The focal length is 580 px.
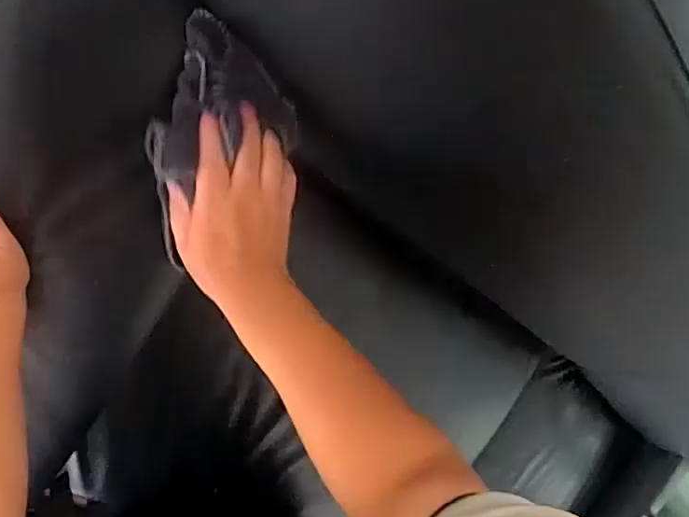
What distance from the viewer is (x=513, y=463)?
1.210 m

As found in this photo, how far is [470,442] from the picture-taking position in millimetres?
1105

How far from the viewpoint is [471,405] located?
1.070 meters

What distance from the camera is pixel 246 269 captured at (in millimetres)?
423

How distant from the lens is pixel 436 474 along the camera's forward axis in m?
0.360

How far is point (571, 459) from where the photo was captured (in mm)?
1341

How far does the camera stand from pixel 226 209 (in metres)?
0.416

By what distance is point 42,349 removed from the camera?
443 millimetres
